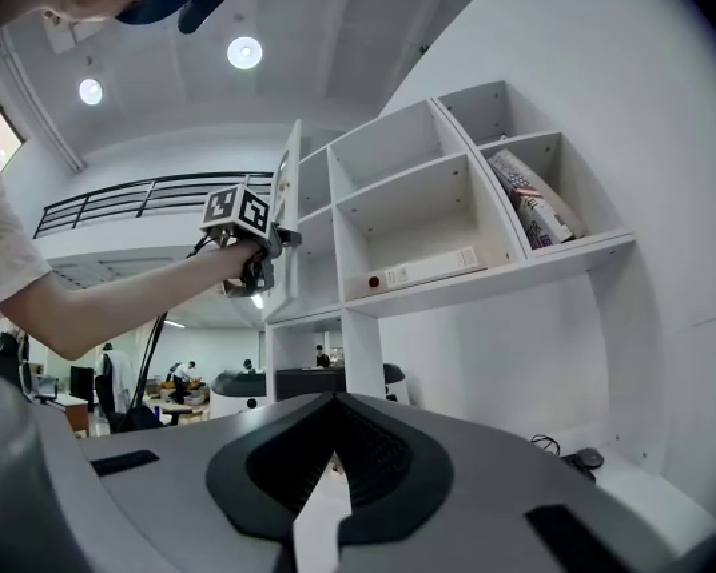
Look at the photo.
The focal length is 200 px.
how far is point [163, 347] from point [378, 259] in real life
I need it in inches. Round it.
278
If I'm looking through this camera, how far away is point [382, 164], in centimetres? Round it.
82
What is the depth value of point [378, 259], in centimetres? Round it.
75
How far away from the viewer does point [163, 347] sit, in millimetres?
4297
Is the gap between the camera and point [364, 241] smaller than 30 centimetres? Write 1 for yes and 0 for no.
0
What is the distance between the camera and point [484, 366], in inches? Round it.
33
